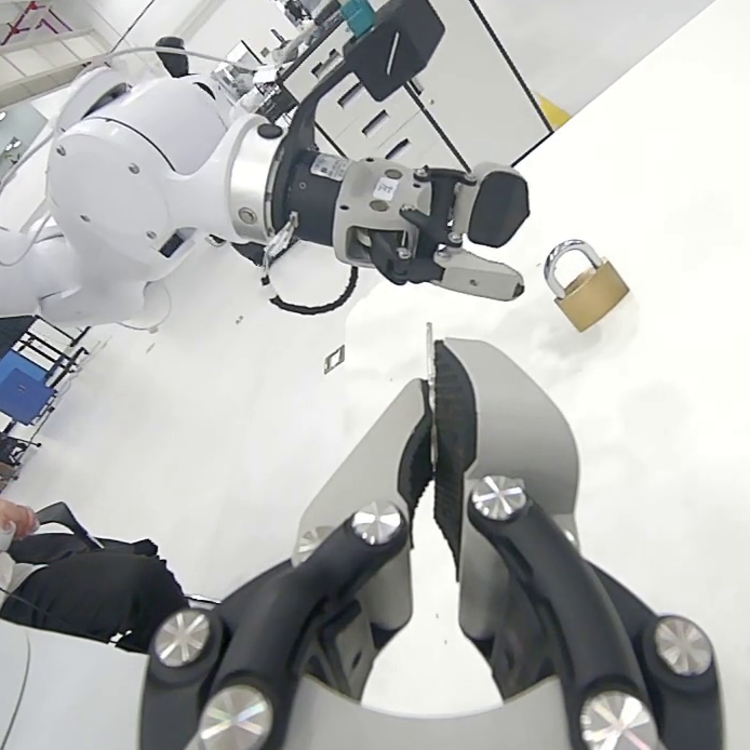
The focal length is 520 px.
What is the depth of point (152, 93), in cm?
30.7
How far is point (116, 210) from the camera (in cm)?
31.5
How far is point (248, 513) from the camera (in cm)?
229.9
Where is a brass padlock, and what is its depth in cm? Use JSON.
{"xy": [599, 289], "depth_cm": 35.4}
